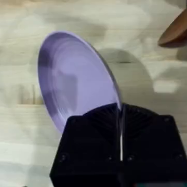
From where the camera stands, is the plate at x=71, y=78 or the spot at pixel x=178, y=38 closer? spot at pixel x=178, y=38
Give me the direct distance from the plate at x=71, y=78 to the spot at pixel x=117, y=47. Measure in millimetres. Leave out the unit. 174
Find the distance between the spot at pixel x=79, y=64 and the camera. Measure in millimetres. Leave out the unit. 236
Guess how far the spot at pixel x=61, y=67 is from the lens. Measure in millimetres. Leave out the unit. 257
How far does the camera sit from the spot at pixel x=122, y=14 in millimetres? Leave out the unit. 383
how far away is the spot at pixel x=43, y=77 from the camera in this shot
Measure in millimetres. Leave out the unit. 276
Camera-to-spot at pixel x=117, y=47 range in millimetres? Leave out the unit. 386
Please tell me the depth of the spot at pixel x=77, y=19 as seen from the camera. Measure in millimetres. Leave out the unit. 420
